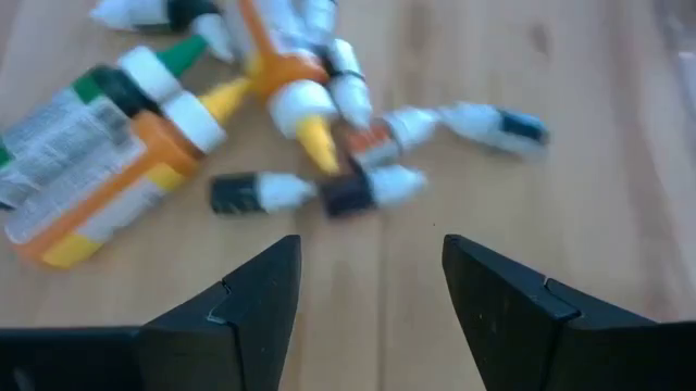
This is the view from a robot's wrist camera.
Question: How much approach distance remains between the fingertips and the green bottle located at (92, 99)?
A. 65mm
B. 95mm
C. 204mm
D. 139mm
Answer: A

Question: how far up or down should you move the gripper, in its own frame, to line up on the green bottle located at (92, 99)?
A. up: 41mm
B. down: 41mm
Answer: A

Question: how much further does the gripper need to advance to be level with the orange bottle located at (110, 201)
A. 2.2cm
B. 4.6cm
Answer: B

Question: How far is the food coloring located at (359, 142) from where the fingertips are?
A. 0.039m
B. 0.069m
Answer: B

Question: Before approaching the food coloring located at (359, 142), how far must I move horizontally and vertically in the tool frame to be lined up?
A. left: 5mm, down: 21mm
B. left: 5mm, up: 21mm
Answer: B

